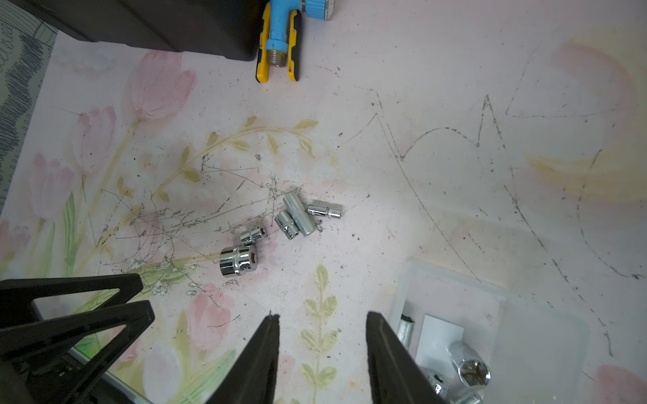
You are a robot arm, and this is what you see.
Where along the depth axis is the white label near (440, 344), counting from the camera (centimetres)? 22
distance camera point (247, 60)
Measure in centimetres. 29
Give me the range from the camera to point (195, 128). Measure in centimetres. 31
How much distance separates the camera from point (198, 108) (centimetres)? 31
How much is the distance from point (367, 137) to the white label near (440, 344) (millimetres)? 208
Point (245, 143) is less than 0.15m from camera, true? no
